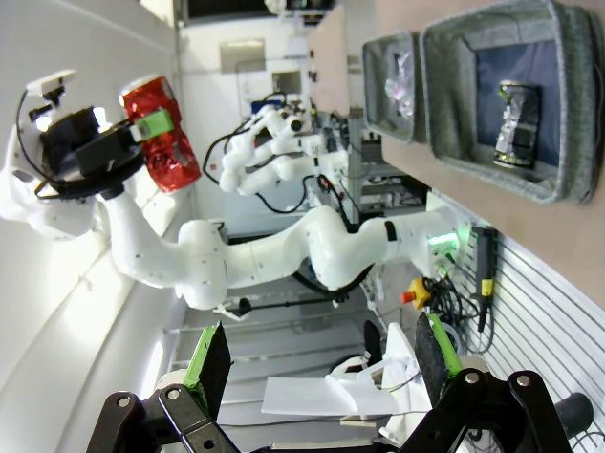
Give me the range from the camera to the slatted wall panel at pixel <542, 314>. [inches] Somewhere near 21.9 in.
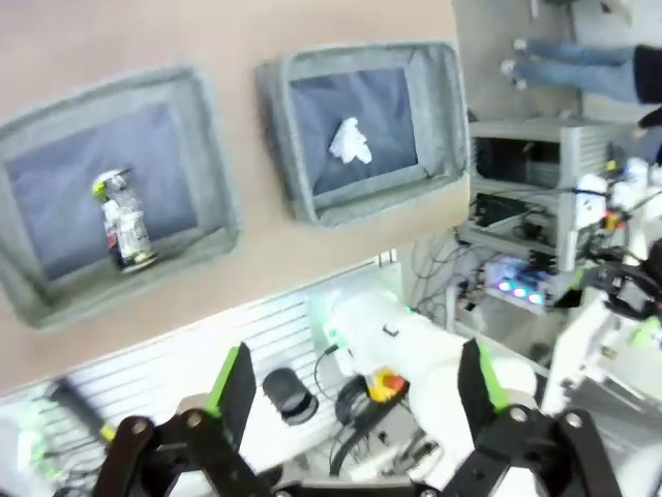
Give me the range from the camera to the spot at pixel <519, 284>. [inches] Somewhere near 85.0 in.
